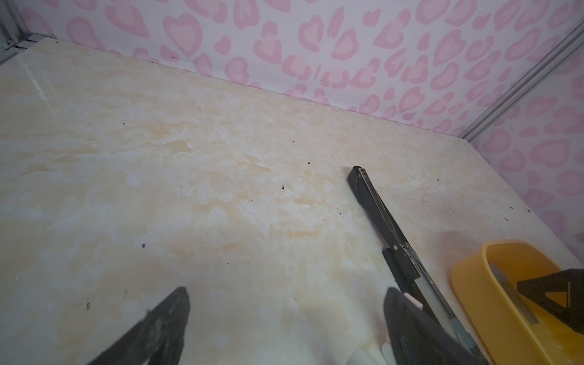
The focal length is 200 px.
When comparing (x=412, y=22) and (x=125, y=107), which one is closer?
(x=125, y=107)

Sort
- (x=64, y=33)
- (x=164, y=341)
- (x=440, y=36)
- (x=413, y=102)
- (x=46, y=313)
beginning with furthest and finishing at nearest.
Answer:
1. (x=413, y=102)
2. (x=440, y=36)
3. (x=64, y=33)
4. (x=46, y=313)
5. (x=164, y=341)

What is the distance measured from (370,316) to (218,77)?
0.525 meters

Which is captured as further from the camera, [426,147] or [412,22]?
[426,147]

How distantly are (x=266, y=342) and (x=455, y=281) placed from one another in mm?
283

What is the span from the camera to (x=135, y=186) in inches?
10.04

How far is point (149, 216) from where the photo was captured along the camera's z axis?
23.8cm

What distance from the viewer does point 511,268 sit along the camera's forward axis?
33.6 cm

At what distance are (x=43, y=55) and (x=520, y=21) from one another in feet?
3.232

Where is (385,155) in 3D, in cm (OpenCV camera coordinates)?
(23.6, -5.8, 47.6)

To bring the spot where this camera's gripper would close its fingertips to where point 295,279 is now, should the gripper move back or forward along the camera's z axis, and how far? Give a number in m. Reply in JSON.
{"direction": "forward", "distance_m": 0.150}

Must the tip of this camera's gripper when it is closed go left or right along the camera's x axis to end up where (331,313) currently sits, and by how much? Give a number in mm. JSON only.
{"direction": "right", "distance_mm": 54}

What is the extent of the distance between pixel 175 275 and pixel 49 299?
0.096m

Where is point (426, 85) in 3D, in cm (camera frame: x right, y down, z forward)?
(40.0, -25.2, 57.3)

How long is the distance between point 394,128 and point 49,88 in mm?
719

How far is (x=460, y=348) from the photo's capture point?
0.060 metres

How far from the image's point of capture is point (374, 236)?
0.319 metres

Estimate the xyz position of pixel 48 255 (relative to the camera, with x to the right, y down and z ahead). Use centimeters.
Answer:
(-22.0, 6.5, 19.0)

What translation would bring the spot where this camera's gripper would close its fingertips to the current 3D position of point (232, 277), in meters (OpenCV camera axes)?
(-0.056, 0.048, 0.132)

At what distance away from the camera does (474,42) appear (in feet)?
1.653

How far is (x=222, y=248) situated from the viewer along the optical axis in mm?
241

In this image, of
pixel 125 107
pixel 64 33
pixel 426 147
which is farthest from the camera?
pixel 426 147

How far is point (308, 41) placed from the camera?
0.461m

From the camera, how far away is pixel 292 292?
234 millimetres

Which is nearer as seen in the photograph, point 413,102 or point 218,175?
point 218,175

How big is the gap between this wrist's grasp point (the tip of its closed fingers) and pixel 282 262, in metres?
0.164

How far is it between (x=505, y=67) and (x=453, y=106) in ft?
0.438
